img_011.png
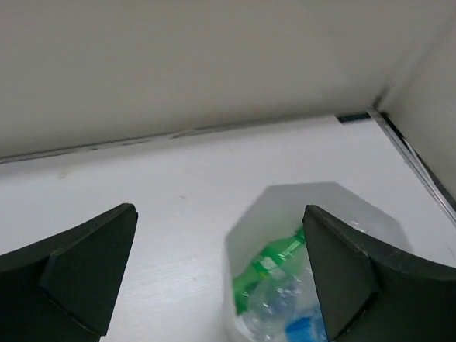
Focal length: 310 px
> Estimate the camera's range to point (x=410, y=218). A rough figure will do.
69 cm.
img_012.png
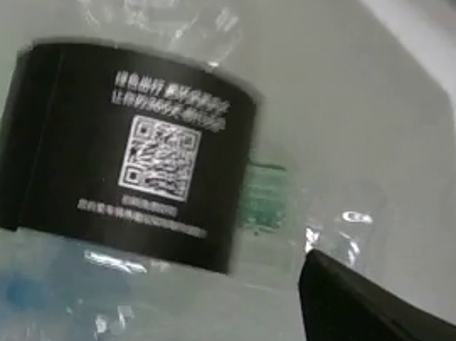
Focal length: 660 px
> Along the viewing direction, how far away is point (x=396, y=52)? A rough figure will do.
61 cm.
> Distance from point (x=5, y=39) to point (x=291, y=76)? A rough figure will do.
12 cm.
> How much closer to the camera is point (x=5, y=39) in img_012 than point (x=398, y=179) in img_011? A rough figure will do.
49 cm.
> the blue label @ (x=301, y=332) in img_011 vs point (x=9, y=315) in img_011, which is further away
The blue label @ (x=301, y=332) in img_011.
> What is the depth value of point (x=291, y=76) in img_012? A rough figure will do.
27 cm.
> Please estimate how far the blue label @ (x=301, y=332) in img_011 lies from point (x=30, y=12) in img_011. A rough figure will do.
59 cm.
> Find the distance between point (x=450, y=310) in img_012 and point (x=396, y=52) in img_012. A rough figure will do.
22 cm.
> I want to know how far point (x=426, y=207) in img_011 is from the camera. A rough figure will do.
71 cm.
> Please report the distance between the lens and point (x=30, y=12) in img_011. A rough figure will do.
46 cm.
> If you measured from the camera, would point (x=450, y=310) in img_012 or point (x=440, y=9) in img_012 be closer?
Point (x=450, y=310) in img_012.
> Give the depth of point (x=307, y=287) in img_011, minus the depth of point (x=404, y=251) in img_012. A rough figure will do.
16 cm.
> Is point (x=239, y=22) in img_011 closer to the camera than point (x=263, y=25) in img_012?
No.
